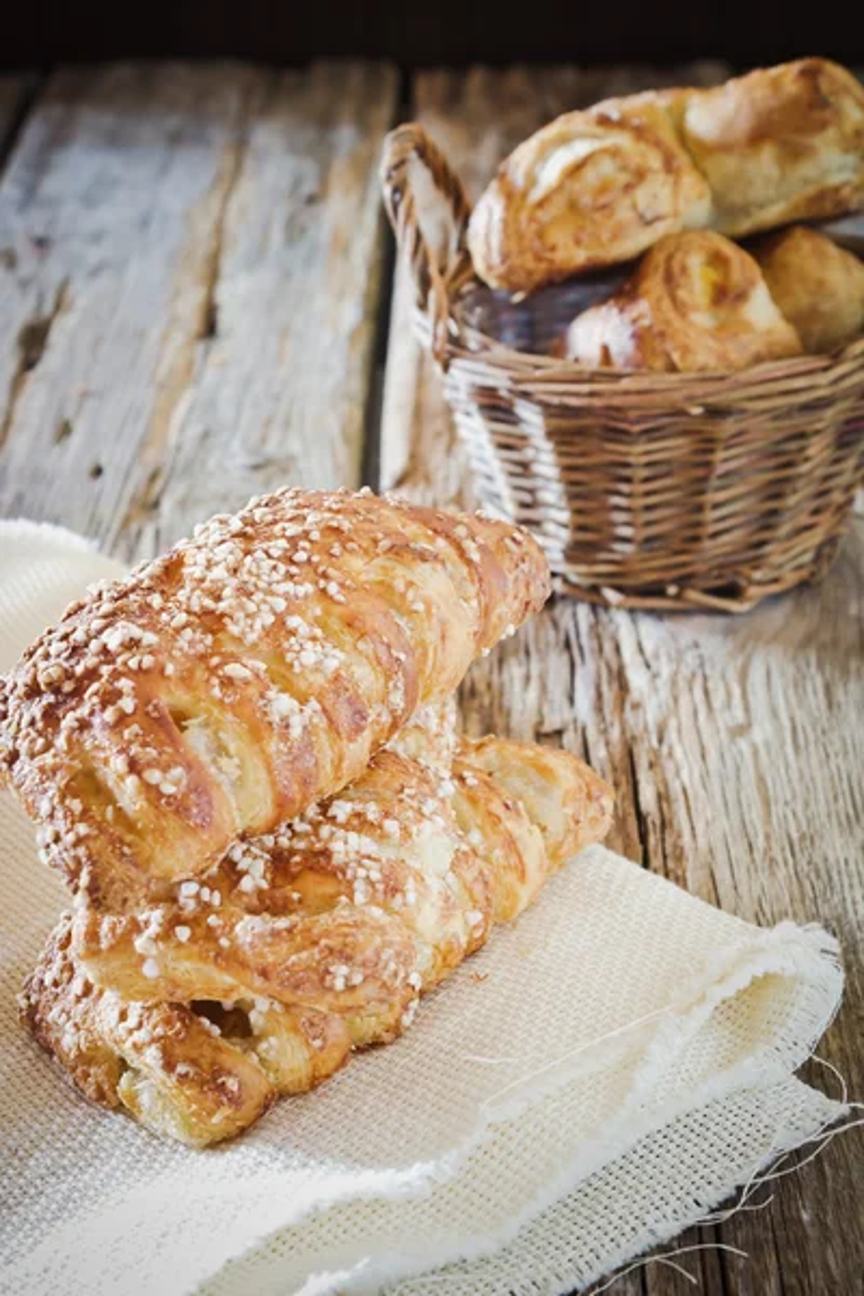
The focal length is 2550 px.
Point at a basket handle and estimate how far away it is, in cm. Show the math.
Position in the image: (411, 234)
Edges: (409, 122), (443, 363)
Size in pixels = √((443 - 409)² + (363 - 122)²) = 243 px
Physical size ≈ 8.5 cm
Distance = focal length · physical size / size in pixels = 2550 · 8.5 / 243 = 89.2 cm
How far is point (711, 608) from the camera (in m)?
0.912
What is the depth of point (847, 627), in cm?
90.5
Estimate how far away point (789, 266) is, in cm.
88.6
